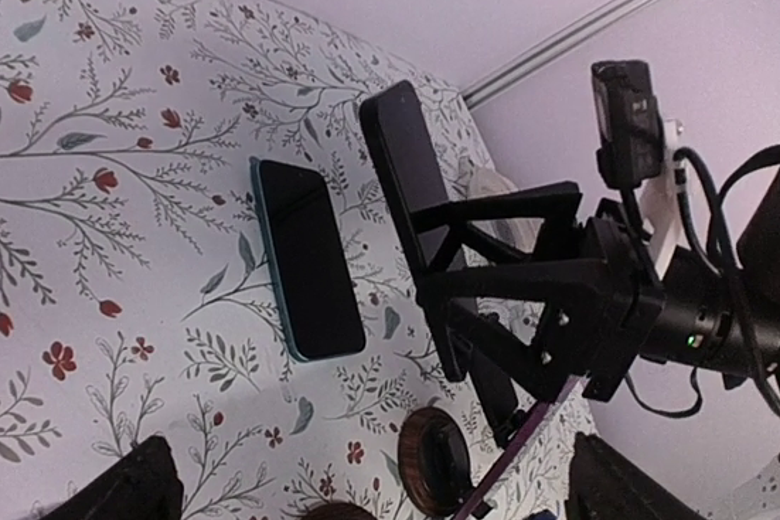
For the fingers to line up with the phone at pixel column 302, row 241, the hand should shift 2 inches to the left.
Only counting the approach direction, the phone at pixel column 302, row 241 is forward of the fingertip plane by 9 inches.
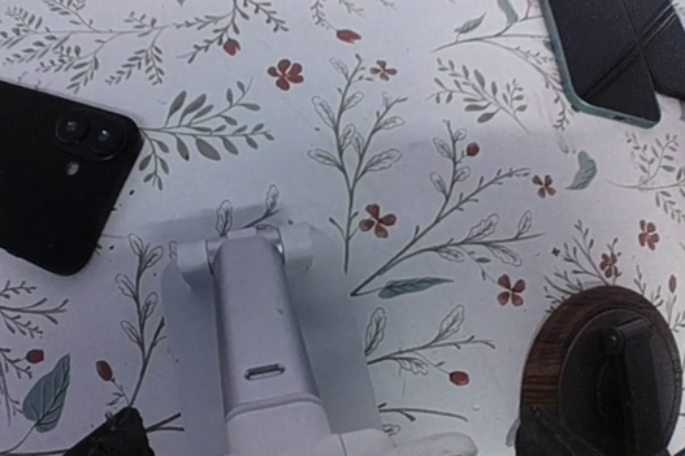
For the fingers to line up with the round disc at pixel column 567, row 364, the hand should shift 4 inches to the right.
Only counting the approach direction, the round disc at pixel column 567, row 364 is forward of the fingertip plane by 2 inches.
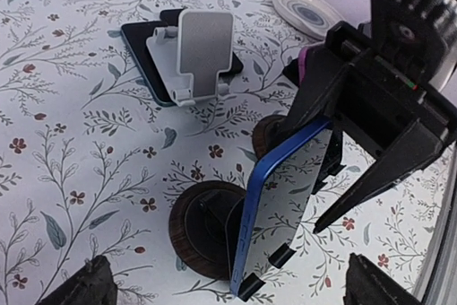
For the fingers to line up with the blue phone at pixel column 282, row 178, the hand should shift 1 inch to the right.
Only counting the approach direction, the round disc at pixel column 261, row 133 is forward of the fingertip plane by 10 inches.
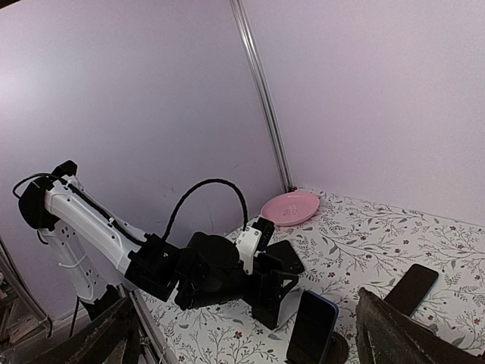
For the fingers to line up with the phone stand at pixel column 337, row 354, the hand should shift 6 inches to the right.
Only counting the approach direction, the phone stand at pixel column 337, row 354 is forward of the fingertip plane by 5 inches.
